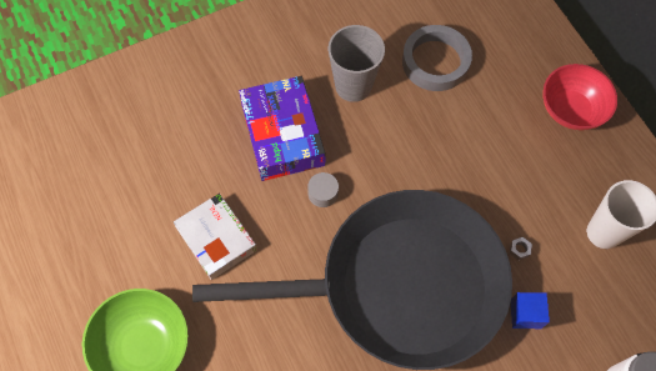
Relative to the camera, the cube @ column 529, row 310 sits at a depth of 0.957 meters.
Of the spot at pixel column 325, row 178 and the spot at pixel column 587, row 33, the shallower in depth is the spot at pixel column 325, row 178.
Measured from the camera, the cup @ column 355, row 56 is 1.108 meters away.
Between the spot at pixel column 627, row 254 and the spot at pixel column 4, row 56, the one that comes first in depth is the spot at pixel column 627, row 254.
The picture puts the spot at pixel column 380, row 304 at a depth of 0.993 meters.
